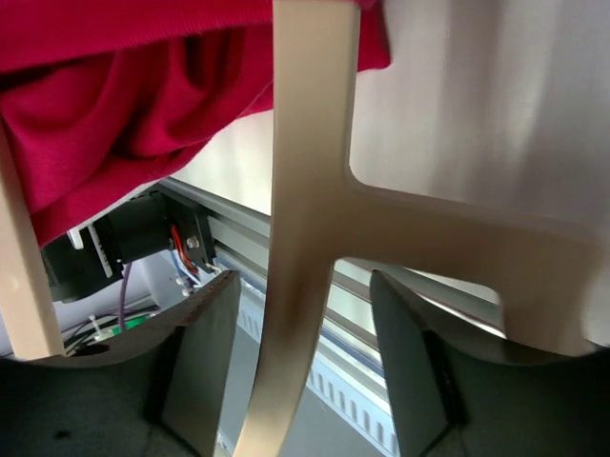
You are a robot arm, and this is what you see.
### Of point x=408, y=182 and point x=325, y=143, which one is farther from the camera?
Farther: point x=408, y=182

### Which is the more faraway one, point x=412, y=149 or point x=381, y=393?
Point x=381, y=393, by depth.

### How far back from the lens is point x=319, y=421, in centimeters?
About 28.8 cm from the camera.

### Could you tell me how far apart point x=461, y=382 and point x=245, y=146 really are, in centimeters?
approx 20.9 cm

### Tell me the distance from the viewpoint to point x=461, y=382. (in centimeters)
I'd estimate 6.4 cm.

